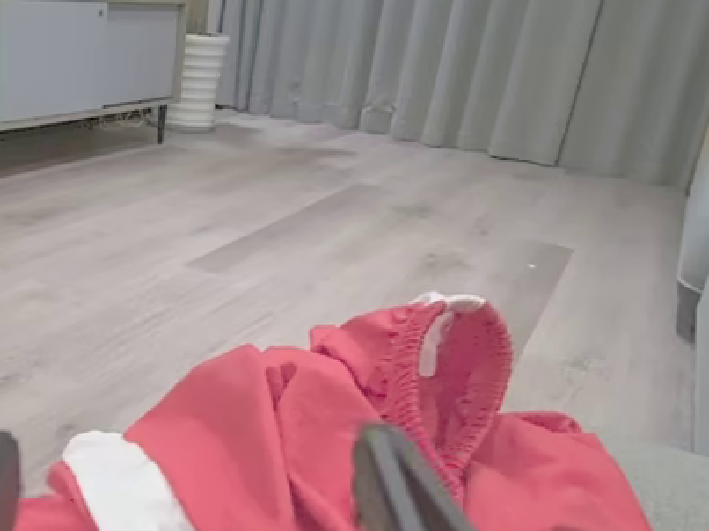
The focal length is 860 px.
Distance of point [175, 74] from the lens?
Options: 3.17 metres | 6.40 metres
3.17 metres
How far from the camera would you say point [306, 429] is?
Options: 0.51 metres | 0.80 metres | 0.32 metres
0.32 metres
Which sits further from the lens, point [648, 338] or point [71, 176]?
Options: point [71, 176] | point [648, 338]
point [71, 176]
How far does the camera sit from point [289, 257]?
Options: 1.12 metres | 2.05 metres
2.05 metres
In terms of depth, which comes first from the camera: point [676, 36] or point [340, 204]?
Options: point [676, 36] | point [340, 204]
point [340, 204]
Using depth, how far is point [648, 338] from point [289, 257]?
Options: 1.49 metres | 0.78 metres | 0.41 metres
0.78 metres
